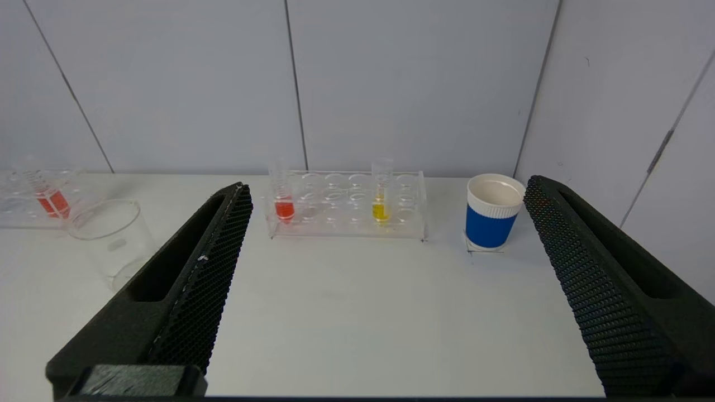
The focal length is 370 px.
Locate the blue paper cup in 3D relative to the camera. Output x, y, z in metres, where the axes are x forward, y left, z up.
Answer: (0.506, -0.188, 0.020)
Identify the test tube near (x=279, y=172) and give its position relative to the camera as x, y, z in metres, using the axes x forward, y left, z up.
Answer: (0.574, 0.127, 0.053)
